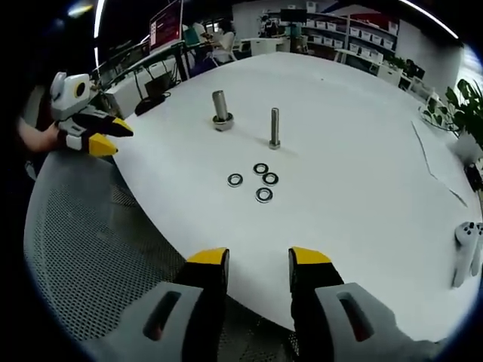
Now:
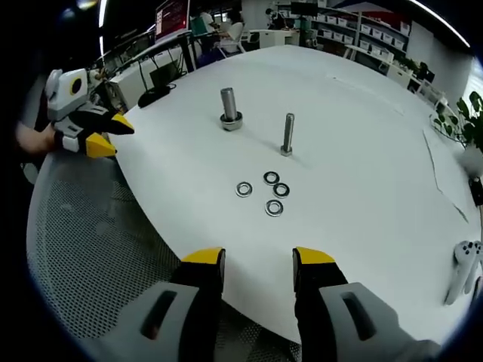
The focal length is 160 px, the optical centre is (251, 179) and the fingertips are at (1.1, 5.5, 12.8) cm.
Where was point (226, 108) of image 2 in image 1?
[218, 109]
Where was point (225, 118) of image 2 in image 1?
[217, 118]
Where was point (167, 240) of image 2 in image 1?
[164, 234]
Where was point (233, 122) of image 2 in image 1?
[224, 122]
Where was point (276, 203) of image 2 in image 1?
[266, 191]
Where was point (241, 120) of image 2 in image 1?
[232, 120]
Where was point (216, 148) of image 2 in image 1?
[209, 146]
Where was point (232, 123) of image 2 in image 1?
[223, 123]
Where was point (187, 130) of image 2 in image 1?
[182, 132]
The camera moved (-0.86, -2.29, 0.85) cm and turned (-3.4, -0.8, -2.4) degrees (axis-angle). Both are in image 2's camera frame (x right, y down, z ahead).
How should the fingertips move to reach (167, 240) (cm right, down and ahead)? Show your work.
In image 1: (164, 234)
Lens distortion: too large to triangulate
Depth by eye ≈ 15.5 cm
Right of the camera ≈ -9.5 cm
Down from the camera ≈ 6.9 cm
Offset = (right, down, depth) − fingertips = (-9.5, 6.9, 15.5) − (1.1, 5.5, 12.8) = (-10.6, 1.4, 2.7) cm
Would closing now pinch that exact spot? no
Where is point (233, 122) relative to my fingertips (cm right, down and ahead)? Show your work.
In image 1: (224, 122)
Lens distortion: too large to triangulate
Depth by eye ≈ 23.5 cm
Right of the camera ≈ -2.8 cm
Down from the camera ≈ -8.9 cm
Offset = (right, down, depth) − fingertips = (-2.8, -8.9, 23.5) − (1.1, 5.5, 12.8) = (-3.9, -14.4, 10.7) cm
Would closing now pinch that exact spot? no
